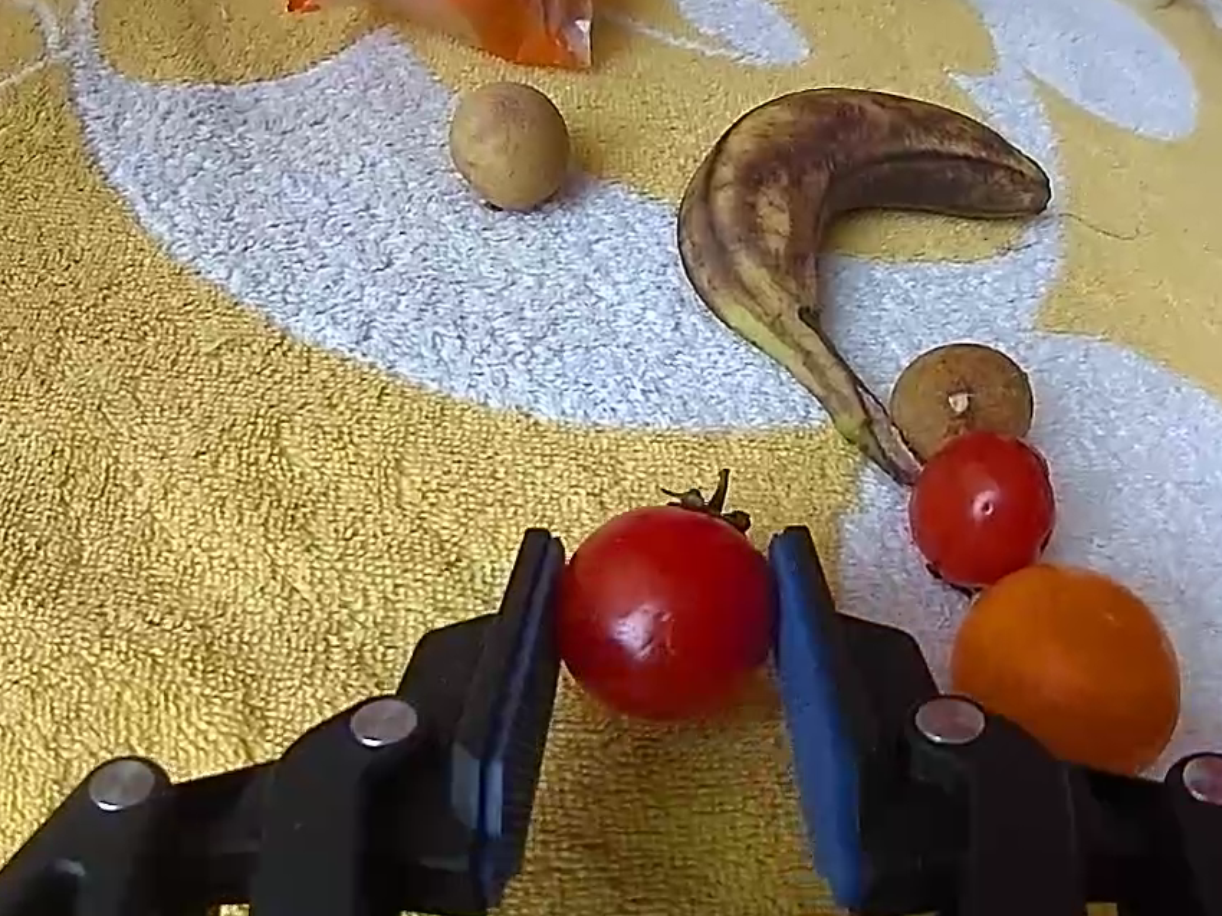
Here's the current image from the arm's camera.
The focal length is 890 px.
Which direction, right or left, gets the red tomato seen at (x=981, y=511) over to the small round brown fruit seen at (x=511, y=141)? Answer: left
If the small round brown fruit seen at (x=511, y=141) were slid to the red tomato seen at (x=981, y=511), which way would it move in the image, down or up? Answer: down
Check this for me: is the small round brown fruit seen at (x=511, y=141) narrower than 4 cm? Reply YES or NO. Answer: YES
